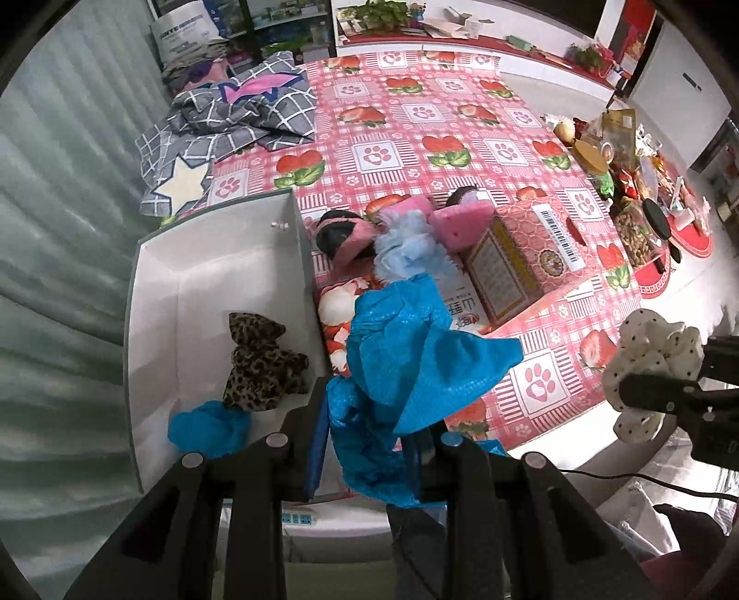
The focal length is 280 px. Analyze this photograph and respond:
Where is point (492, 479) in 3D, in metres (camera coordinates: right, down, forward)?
(0.037, 0.047, 0.065)

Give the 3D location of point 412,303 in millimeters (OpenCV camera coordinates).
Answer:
(22, -5, 123)

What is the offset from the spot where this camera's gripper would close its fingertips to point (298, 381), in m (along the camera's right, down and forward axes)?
(-0.064, 0.033, 0.144)

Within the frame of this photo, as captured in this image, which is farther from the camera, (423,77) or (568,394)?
(423,77)

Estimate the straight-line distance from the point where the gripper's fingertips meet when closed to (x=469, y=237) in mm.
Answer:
188

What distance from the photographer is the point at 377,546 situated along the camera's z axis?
2.163 feet

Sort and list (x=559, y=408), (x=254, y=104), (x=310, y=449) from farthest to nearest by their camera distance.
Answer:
1. (x=254, y=104)
2. (x=559, y=408)
3. (x=310, y=449)

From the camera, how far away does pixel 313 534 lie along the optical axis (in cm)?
67.9

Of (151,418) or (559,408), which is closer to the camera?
(151,418)

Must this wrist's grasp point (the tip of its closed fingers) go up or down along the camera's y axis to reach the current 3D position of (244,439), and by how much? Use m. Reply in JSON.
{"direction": "down", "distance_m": 0.093}

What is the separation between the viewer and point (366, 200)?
37.3 cm

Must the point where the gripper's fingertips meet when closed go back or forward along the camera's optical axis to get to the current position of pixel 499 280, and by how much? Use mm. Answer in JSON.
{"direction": "forward", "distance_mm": 91}

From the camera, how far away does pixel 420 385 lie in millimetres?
84

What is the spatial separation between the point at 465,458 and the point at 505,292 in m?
0.18

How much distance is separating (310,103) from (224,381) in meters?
0.48

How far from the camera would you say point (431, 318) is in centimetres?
12.0

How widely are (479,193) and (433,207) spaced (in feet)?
0.34

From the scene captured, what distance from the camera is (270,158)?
410 millimetres

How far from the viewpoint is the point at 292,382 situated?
0.889ft

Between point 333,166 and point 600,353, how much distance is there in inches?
19.02

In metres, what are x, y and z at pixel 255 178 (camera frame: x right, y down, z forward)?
(-0.171, -0.218, 0.394)

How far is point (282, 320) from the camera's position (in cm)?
31.8

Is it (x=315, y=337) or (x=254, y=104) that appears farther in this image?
(x=254, y=104)

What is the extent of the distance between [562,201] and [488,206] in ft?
0.87

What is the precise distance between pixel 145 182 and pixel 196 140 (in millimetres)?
160

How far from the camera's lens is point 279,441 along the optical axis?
0.252ft

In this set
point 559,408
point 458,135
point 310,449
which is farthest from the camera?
point 458,135
